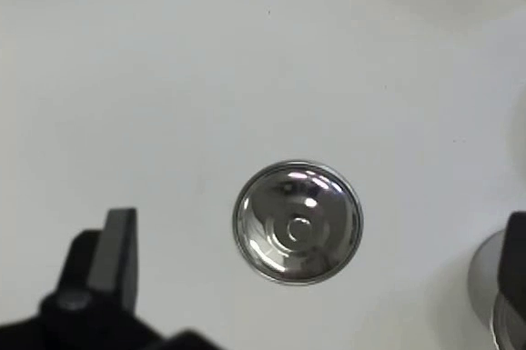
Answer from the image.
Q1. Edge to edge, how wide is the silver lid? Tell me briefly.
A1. Maybe 95 mm.

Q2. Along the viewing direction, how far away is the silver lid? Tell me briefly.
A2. It's roughly 494 mm from the lens.

